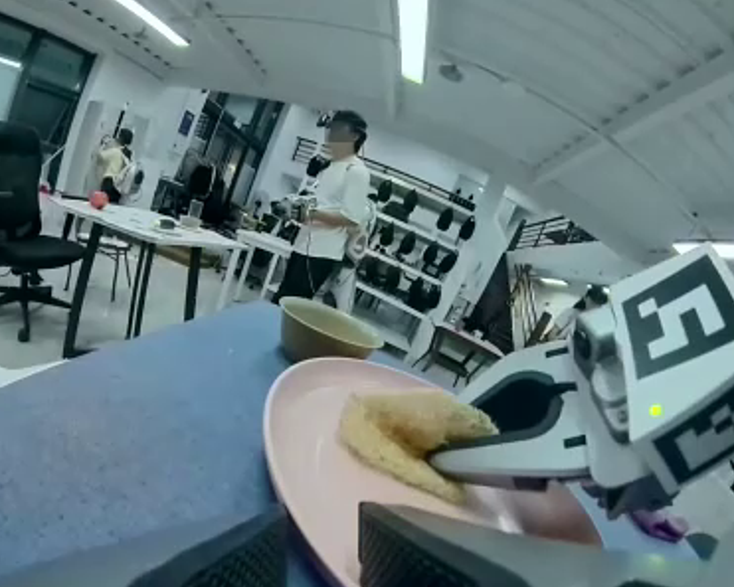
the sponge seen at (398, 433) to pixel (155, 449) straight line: 15 centimetres
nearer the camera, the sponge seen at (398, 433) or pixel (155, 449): pixel (155, 449)
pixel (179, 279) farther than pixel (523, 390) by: 269 centimetres
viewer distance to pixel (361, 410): 18 centimetres
